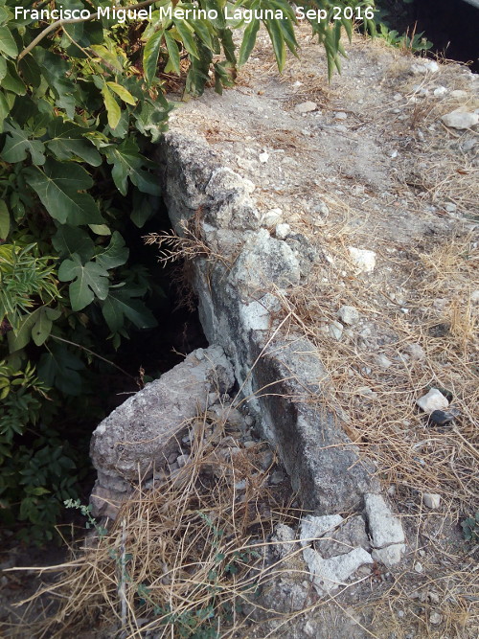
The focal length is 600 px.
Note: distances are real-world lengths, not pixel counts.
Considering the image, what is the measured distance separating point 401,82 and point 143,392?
2.37 m

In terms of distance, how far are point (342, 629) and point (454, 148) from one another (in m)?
2.36

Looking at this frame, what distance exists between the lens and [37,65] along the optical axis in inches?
81.7

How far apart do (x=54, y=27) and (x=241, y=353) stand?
51.4 inches

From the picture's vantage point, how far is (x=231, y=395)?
2.39 m

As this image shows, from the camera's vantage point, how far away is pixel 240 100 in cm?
318

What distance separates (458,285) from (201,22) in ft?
4.50

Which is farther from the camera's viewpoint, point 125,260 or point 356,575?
point 125,260

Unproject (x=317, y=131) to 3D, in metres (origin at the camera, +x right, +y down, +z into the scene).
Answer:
(0.40, -0.97, 3.10)

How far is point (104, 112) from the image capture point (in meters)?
2.51

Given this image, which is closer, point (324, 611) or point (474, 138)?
point (324, 611)

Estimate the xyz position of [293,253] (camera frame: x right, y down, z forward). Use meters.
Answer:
(0.21, -0.26, 2.35)

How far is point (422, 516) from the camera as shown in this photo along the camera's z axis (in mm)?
1807

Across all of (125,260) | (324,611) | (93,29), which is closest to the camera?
(324,611)

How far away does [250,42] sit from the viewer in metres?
1.97

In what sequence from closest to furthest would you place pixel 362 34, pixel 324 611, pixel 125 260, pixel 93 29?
pixel 324 611 < pixel 93 29 < pixel 125 260 < pixel 362 34

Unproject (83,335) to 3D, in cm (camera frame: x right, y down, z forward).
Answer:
(-73, 8, 280)

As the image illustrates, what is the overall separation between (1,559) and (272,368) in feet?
5.14

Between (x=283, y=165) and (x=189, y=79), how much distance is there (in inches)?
24.3

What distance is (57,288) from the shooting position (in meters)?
2.60

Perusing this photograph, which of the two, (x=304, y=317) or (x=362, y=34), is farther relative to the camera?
(x=362, y=34)

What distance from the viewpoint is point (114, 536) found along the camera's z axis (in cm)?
200

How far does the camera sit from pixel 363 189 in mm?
2807
